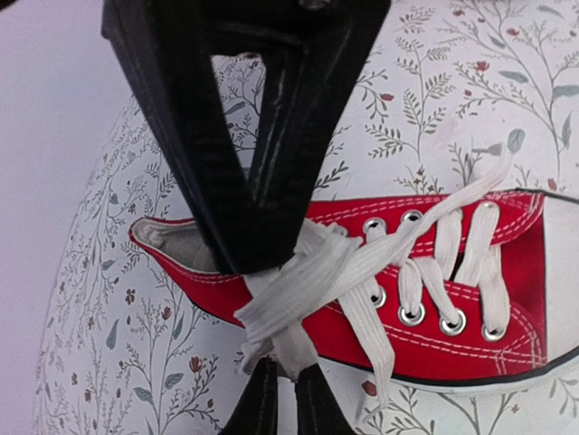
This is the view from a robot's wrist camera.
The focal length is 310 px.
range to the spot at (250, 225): 2.7 in
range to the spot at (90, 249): 13.3 in
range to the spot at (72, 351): 10.9 in
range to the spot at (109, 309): 10.5 in
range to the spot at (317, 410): 2.5 in
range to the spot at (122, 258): 11.4 in
